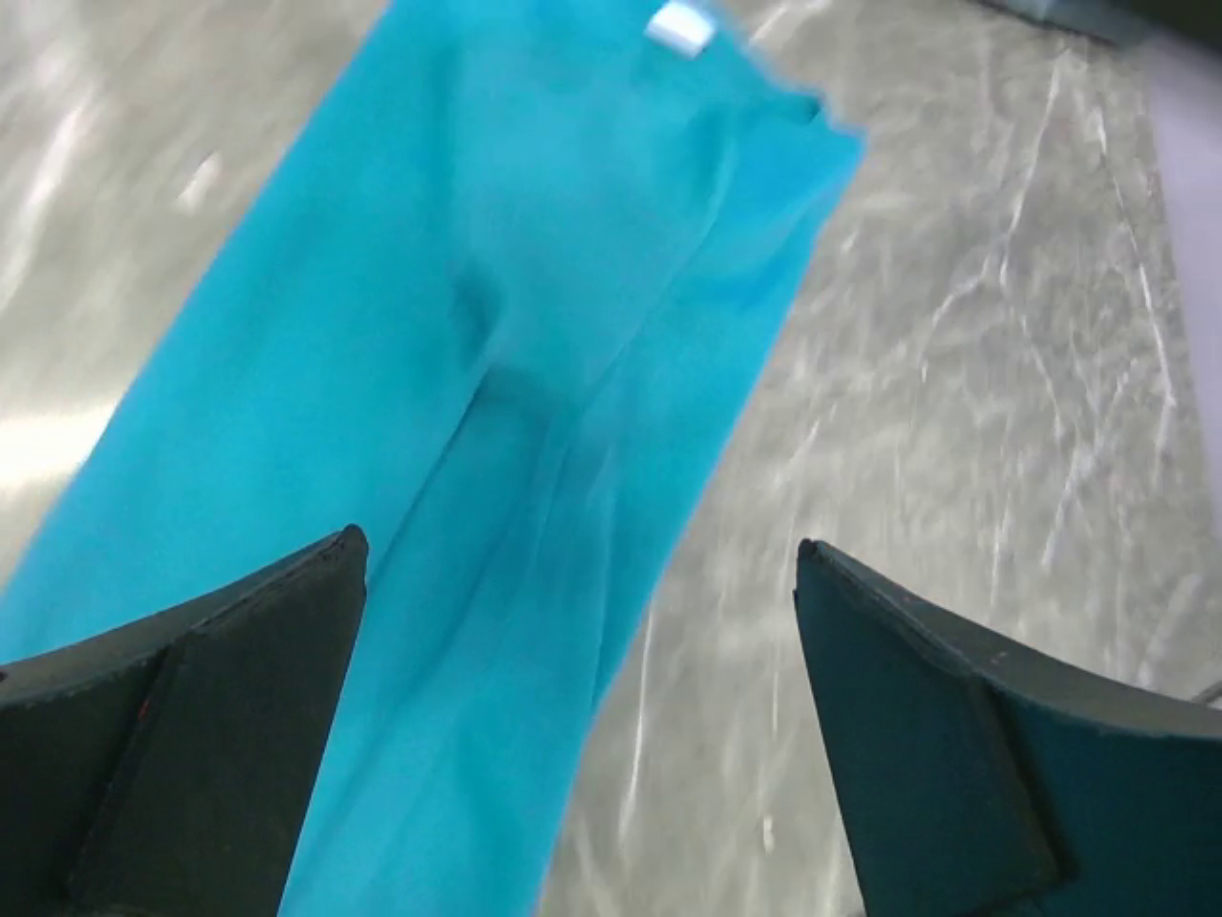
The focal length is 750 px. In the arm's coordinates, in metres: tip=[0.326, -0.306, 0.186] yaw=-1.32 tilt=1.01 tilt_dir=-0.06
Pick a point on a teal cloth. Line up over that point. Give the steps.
Teal cloth: at (478, 339)
Where the gripper would land: (411, 527)
Gap right in the picture ≈ 0.025 m
Gap up in the picture ≈ 0.077 m
Picture right, in the arm's axes = (cos(yaw), sin(yaw)) = (cos(-1.32), sin(-1.32)) = (0.248, -0.969)
Picture up, in the arm's axes = (-sin(yaw), cos(yaw)) = (0.969, 0.248)
Move = gap right × picture right + gap up × picture up = 0.025 × (0.248, -0.969) + 0.077 × (0.969, 0.248) = (0.081, -0.005) m
Target = tip + move = (0.326, -0.306) + (0.081, -0.005) = (0.407, -0.311) m
Length of the move = √(0.081² + (-0.005)²) = 0.081 m
Lined up to begin with (within 0.02 m)? 0.081 ≥ 0.02, so no
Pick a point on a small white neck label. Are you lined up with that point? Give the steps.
Small white neck label: at (694, 27)
Where the gripper would land: (411, 527)
Gap right in the picture ≈ 0.123 m
Gap up in the picture ≈ 0.237 m
Picture right, in the arm's axes = (cos(yaw), sin(yaw)) = (cos(-1.32), sin(-1.32)) = (0.248, -0.969)
Picture up, in the arm's axes = (-sin(yaw), cos(yaw)) = (0.969, 0.248)
Move = gap right × picture right + gap up × picture up = 0.123 × (0.248, -0.969) + 0.237 × (0.969, 0.248) = (0.260, -0.060) m
Target = tip + move = (0.326, -0.306) + (0.260, -0.060) = (0.586, -0.366) m
Length of the move = √(0.260² + (-0.060)²) = 0.267 m
Lined up (within 0.02 m)? 0.267 ≥ 0.02, so no
